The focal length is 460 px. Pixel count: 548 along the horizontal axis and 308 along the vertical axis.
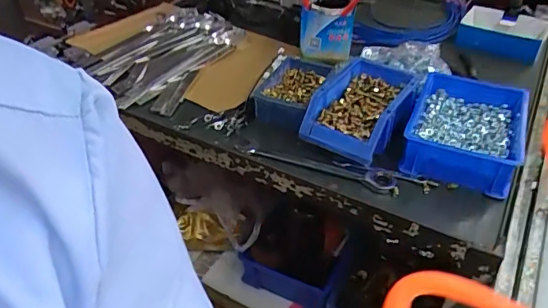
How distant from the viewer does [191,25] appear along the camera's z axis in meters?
1.019

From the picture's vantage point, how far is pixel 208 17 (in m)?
1.009

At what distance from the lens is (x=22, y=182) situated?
170mm

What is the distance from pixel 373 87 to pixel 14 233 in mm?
633

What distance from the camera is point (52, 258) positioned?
0.176 m

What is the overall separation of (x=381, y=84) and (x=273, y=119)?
180 mm

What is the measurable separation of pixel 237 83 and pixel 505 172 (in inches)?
28.95

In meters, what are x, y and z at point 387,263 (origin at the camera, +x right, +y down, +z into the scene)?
(0.246, 0.238, 0.998)

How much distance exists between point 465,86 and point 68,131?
26.02 inches

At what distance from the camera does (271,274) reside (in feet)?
3.014

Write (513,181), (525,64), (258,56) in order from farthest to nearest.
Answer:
(258,56), (525,64), (513,181)

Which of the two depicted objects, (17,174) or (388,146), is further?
(388,146)

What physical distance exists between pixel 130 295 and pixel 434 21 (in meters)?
1.149

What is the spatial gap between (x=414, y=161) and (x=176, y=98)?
428 millimetres

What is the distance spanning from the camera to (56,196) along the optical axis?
17.7 centimetres

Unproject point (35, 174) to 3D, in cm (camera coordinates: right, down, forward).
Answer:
(-9.1, 0.8, 17.4)

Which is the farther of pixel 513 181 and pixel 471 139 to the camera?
pixel 471 139

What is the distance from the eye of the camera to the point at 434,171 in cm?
61.2

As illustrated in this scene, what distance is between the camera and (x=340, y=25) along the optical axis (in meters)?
0.837

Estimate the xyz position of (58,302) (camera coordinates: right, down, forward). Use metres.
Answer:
(-0.083, 0.057, 0.176)

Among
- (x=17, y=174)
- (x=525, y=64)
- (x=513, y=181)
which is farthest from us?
(x=525, y=64)

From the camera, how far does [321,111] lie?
0.679m

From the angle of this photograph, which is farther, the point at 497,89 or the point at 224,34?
the point at 224,34
